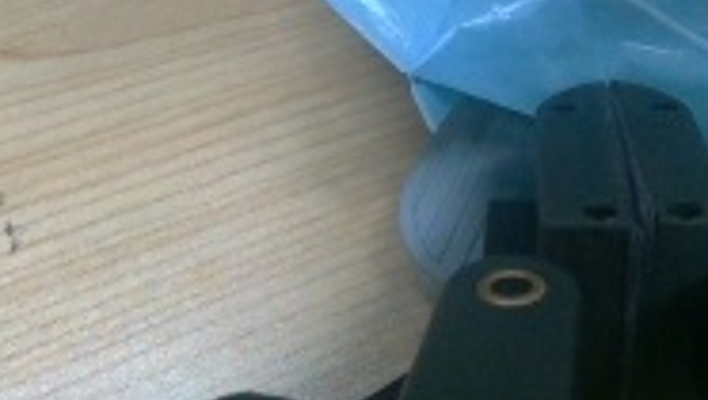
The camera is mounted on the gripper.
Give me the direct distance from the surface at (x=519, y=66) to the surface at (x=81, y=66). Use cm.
About 8.7 cm.

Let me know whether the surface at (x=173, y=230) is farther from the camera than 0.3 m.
No.

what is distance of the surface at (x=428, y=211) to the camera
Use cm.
Close to 11.3 cm.

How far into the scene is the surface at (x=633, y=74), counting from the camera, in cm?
Roughly 10.2 cm.

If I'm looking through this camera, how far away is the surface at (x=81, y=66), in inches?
Roughly 6.3 in from the viewpoint.

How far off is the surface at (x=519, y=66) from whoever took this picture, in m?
Roughly 0.108 m from the viewpoint.

